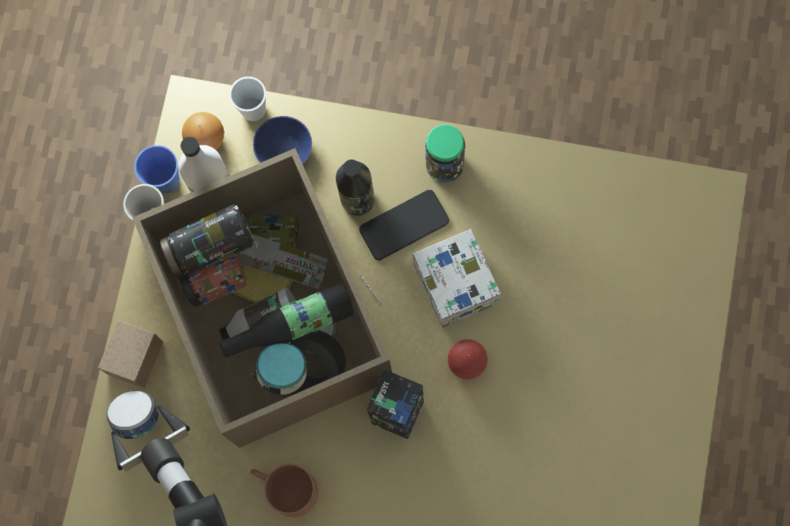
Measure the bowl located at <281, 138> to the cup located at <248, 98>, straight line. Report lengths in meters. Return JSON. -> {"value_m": 0.10}
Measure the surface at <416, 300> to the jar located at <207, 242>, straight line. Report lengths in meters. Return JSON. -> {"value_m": 0.42}
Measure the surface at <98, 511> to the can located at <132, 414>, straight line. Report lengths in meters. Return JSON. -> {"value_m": 0.20}
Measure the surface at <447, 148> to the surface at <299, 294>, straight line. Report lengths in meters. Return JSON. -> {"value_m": 0.38}
